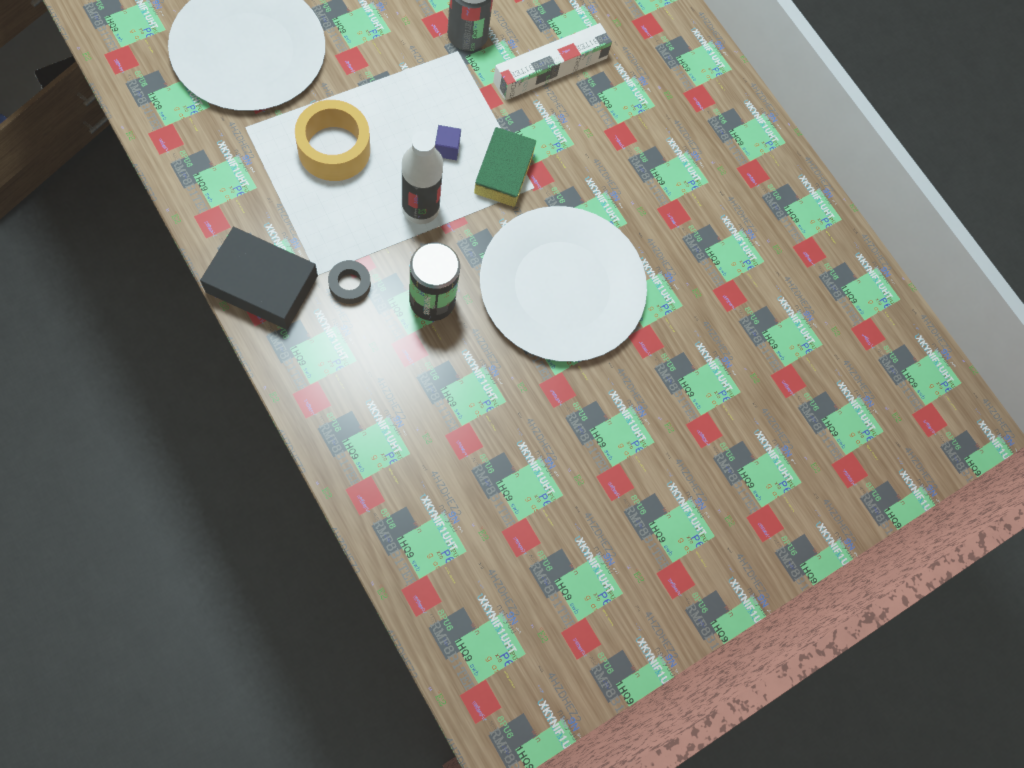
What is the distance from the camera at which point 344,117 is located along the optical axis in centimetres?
143.5

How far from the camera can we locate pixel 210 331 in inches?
91.19

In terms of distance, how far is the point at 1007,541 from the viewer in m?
2.372

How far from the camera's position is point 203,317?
7.628 feet

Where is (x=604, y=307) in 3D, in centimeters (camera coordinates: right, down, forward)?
(13.3, -11.0, 141.8)

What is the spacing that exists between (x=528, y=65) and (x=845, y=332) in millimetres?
620

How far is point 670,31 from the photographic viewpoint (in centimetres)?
158.7

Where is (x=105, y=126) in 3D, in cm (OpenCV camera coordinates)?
(-100.4, -63.6, 242.9)

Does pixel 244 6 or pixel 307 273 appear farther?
pixel 244 6

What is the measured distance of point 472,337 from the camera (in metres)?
1.386

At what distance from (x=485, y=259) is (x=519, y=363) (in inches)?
6.26

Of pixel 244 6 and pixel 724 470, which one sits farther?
pixel 244 6

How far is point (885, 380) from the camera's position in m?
1.436

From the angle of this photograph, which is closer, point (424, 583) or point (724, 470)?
point (424, 583)

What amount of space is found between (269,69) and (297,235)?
0.278 metres

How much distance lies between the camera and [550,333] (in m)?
1.393

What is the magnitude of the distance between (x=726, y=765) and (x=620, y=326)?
1214 millimetres
